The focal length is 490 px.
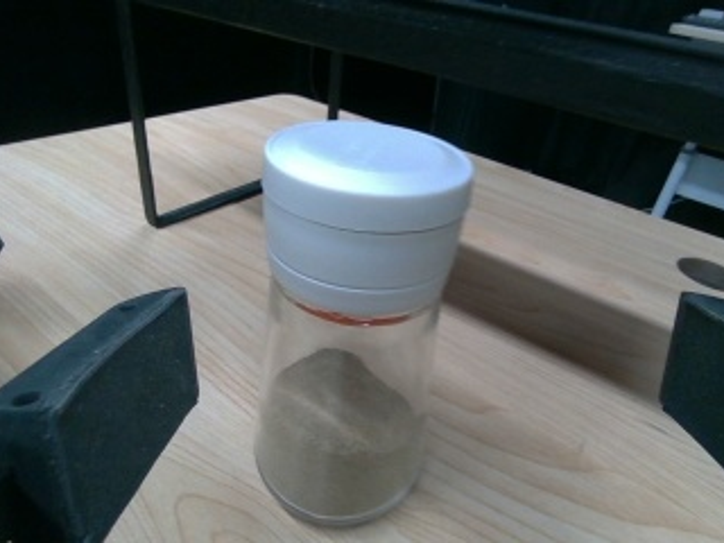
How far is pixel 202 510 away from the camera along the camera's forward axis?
131 millimetres

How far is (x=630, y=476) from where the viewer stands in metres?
0.154

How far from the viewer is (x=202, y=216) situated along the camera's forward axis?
0.863 feet

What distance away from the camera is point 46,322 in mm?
183

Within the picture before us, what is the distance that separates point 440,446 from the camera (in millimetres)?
156

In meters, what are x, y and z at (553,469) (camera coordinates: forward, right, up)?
(0.153, 0.061, -0.063)

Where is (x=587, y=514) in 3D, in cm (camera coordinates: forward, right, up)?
(14.1, 6.6, -7.2)

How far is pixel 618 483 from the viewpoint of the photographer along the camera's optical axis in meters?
0.152

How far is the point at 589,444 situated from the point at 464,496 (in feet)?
0.170

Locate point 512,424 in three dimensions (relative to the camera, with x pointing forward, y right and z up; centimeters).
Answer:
(16.7, 5.2, -5.3)

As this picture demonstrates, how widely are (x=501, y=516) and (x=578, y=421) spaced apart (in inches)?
2.07

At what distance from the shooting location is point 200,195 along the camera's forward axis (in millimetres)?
278

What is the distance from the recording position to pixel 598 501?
145mm

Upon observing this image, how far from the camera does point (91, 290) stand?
0.201m
